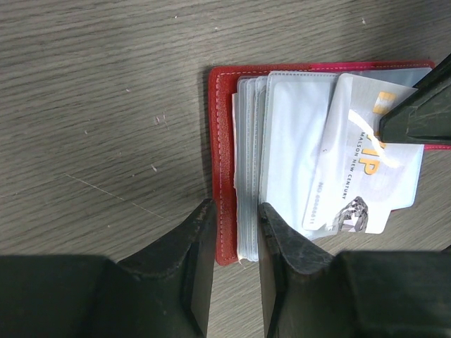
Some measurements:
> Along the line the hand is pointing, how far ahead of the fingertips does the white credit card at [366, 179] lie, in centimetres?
2.4 centimeters
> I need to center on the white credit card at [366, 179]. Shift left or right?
right
